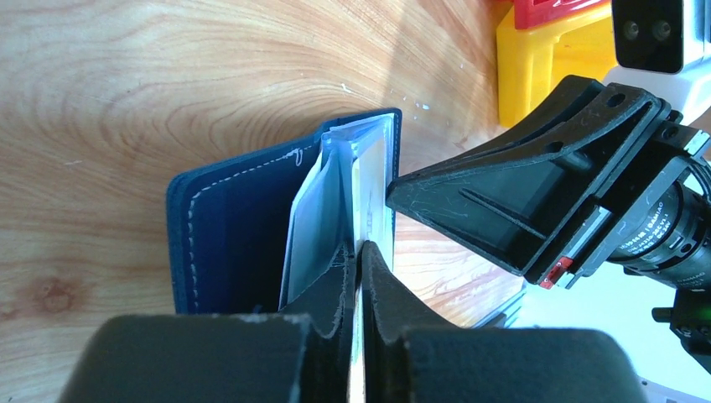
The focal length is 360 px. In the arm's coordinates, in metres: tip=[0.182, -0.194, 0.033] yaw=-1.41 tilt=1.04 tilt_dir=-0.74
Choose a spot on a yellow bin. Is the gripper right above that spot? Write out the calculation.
Yellow bin: at (552, 50)
Where the gripper would land: (308, 230)
Error right in the image ≈ 0.200 m
Error up in the image ≈ 0.089 m
Image right, in the arm's axes = (cos(yaw), sin(yaw)) = (cos(-1.41), sin(-1.41)) = (0.160, -0.987)
Image up, in the arm's axes = (-sin(yaw), cos(yaw)) = (0.987, 0.160)
Move = error right × image right + error up × image up = 0.200 × (0.160, -0.987) + 0.089 × (0.987, 0.160) = (0.120, -0.183) m
Target = tip + move = (0.182, -0.194) + (0.120, -0.183) = (0.302, -0.377) m
Length of the move = √(0.120² + (-0.183)²) = 0.219 m
Lined up (within 0.02 m)? 0.219 ≥ 0.02, so no
